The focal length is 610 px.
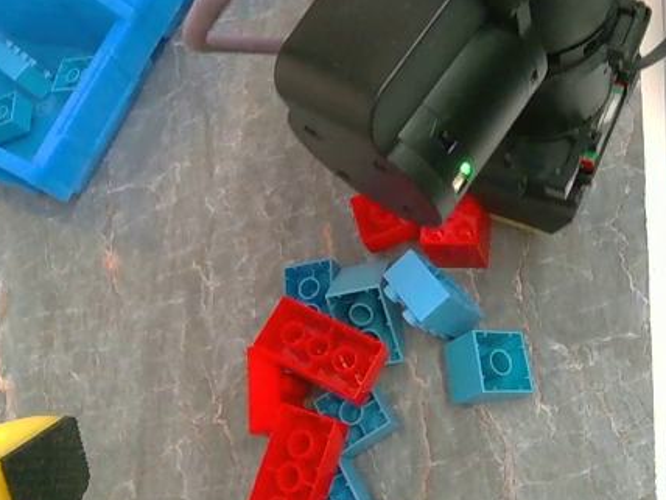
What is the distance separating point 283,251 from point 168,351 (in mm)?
99

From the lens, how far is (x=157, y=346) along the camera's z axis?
1.356 ft

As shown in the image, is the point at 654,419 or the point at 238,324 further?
the point at 238,324

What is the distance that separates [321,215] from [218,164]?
10.0 cm

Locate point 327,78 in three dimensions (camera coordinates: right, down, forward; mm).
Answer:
(-1, -42, 150)

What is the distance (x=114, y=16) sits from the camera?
1.524 feet

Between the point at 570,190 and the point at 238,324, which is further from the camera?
the point at 238,324

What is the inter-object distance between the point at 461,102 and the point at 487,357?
0.586 ft

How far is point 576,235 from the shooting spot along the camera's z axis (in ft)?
1.10

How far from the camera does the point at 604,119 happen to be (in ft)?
0.83

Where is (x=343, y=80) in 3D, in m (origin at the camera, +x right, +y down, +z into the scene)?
(0.003, -0.041, 0.147)

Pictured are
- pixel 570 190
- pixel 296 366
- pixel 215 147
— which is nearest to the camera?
pixel 570 190

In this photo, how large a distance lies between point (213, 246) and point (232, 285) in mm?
35

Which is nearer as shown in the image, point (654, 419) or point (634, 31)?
point (634, 31)

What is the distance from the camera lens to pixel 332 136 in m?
0.17

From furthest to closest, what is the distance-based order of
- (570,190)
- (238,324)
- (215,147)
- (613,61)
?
(215,147) → (238,324) → (570,190) → (613,61)

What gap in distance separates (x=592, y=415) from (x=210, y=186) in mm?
292

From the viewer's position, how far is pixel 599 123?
0.829 ft

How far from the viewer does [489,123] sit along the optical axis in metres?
0.17

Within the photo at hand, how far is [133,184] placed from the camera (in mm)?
477

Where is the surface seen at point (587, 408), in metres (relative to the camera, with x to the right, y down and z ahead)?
(0.127, 0.079, 0.302)

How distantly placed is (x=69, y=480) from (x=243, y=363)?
29.2 centimetres

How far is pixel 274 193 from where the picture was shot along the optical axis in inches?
16.68
